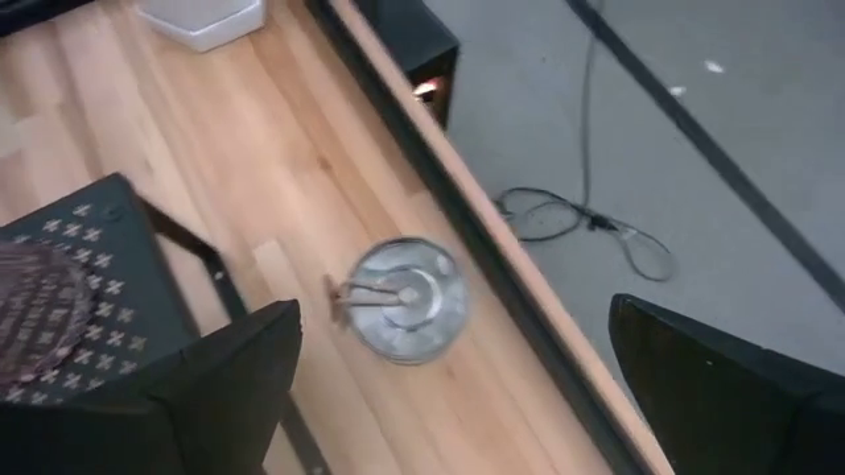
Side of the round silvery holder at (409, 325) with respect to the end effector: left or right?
Left, that's it.
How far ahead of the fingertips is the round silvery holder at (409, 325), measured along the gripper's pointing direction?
5.3 inches forward.
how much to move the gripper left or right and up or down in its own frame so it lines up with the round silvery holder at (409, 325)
You'd move 0.6 inches left and 3.4 inches down.
